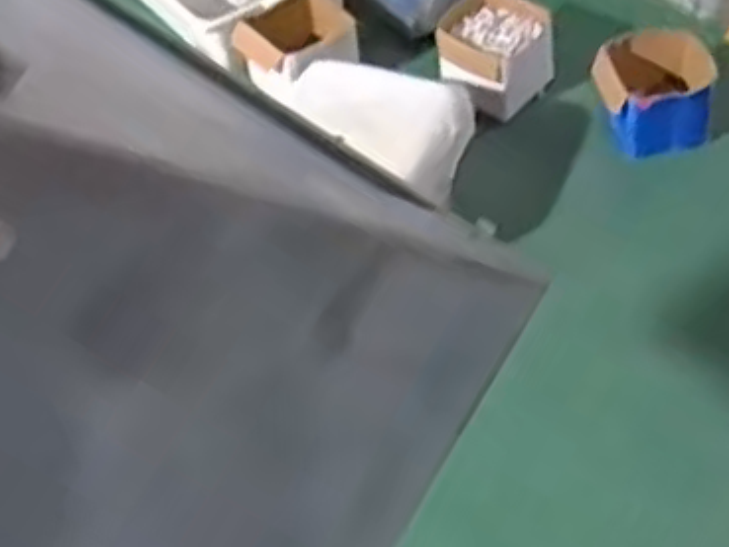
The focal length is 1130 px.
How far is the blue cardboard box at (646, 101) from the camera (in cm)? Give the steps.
Edge pixels: (653, 27), (653, 156)
Real span ~ 18.3 cm
Apparent span = 156 - 27 = 129 px
Distance = focal length * real span / apparent span = 1130 * 18.3 / 129 = 160.3 cm
